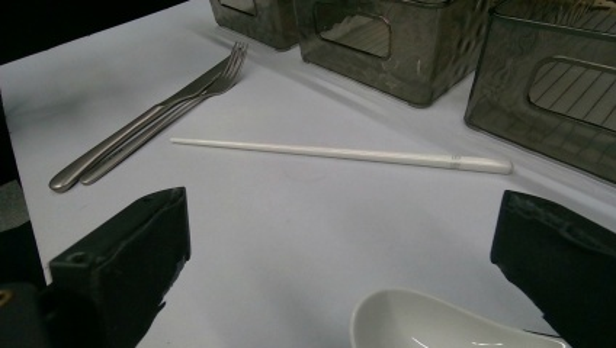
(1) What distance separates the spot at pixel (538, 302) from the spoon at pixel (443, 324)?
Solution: roughly 6 cm
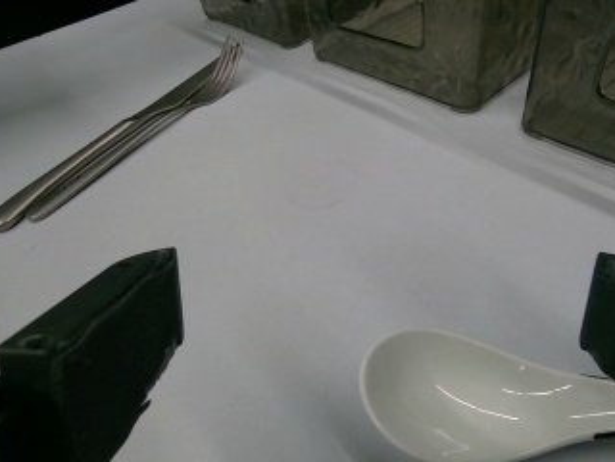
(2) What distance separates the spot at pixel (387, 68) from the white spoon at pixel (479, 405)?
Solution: roughly 22 cm
